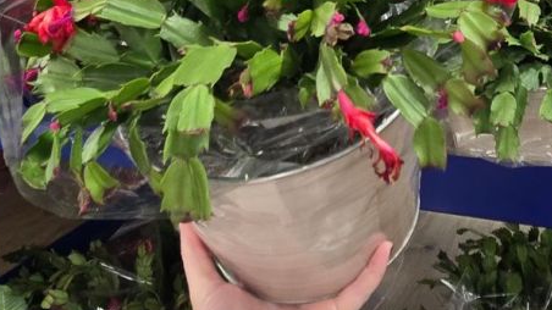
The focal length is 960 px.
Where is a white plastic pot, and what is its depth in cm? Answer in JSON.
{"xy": [313, 221], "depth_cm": 62.8}
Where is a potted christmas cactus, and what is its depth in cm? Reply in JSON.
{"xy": [276, 37], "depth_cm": 62.3}
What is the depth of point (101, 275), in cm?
106.3
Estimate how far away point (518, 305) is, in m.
0.960
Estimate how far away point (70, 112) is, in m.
0.585
